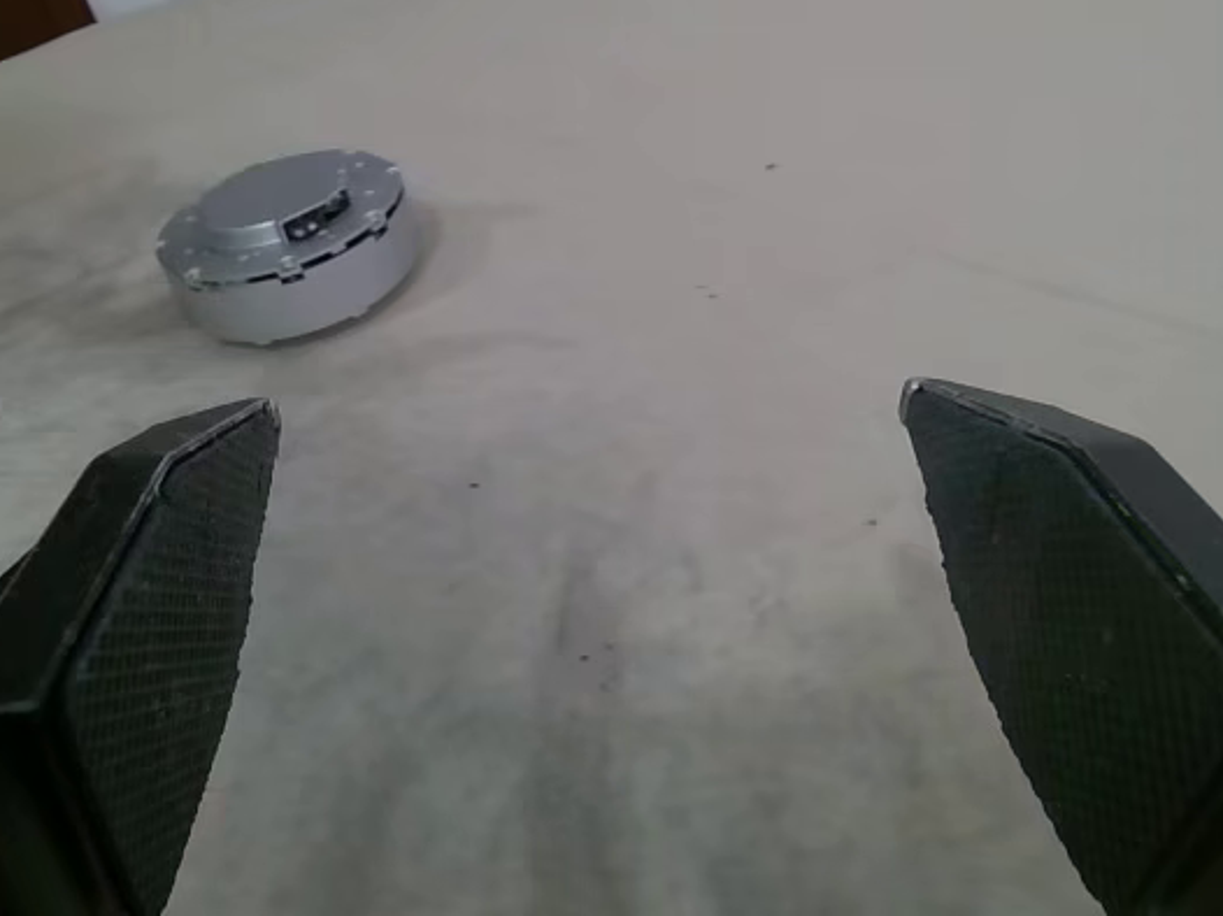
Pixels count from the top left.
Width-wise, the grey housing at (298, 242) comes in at 9.0cm.
